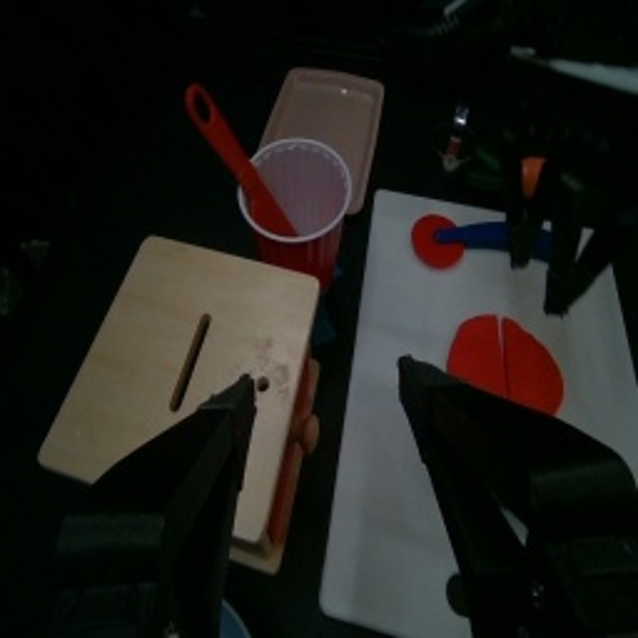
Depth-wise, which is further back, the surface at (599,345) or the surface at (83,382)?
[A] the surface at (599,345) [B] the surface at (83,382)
[A]
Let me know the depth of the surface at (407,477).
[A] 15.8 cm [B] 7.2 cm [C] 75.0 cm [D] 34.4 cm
[D]
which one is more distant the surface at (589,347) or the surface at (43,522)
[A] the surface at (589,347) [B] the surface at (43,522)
[A]
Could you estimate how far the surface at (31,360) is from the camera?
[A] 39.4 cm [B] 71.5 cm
[A]
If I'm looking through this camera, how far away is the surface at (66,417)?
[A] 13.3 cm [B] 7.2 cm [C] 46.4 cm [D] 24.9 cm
[D]
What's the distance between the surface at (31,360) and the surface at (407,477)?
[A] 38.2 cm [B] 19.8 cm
[A]
